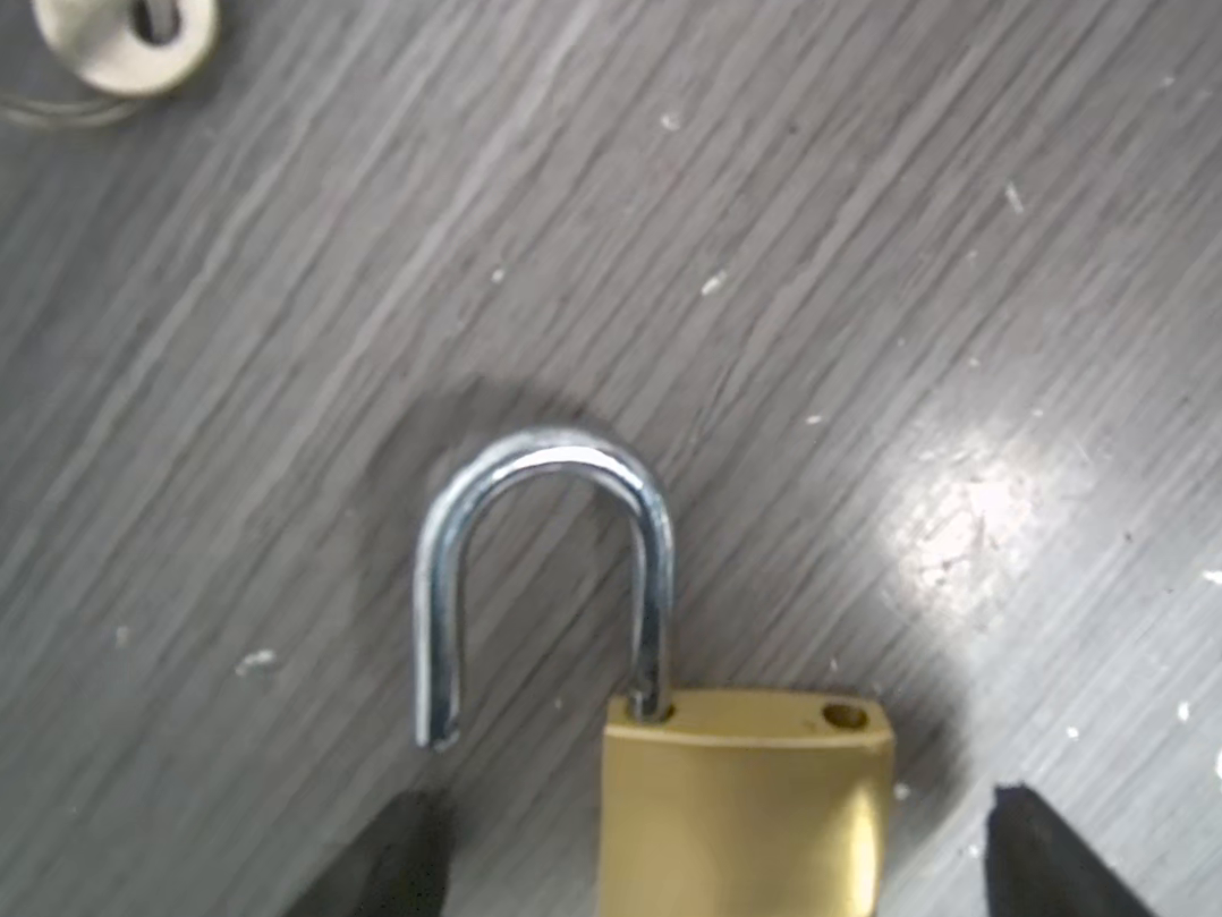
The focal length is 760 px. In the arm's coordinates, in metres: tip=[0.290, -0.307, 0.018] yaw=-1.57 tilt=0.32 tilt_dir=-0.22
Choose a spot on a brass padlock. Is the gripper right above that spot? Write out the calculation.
Brass padlock: pixel (740, 822)
Spot straight below the gripper: (702, 844)
Error right in the image ~ 0.004 m
Error up in the image ~ 0.005 m
Image right, in the arm's axes = (cos(yaw), sin(yaw)) = (cos(-1.57), sin(-1.57)) = (0.001, -1.000)
Image up, in the arm's axes = (-sin(yaw), cos(yaw)) = (1.000, 0.001)
Move = error right * image right + error up * image up = 0.004 * (0.001, -1.000) + 0.005 * (1.000, 0.001) = (0.005, -0.004) m
New position = tip + move = (0.290, -0.307) + (0.005, -0.004) = (0.295, -0.311) m
Distance to move = sqrt(0.005**2 + (-0.004)**2) = 0.006 m
Lined up (within 0.02 m)? 0.006 < 0.02, so yes
